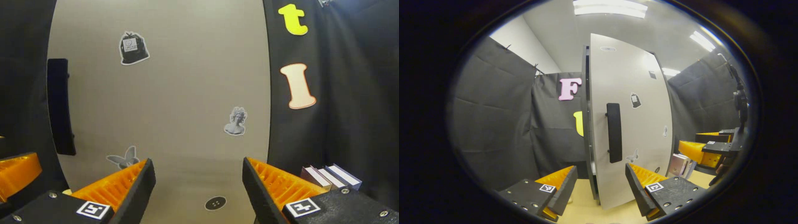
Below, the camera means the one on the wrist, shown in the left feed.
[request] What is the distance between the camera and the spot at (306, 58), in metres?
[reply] Around 0.932m.
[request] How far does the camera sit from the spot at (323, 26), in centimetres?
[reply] 93.8cm, roughly.
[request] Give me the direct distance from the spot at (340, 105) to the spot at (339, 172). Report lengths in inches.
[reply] Around 23.1in, point to point.
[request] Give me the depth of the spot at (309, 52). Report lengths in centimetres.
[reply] It's about 93.7cm away.
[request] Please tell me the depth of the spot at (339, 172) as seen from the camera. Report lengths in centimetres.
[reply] Depth: 42.0cm.
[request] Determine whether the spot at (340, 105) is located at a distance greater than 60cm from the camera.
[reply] Yep
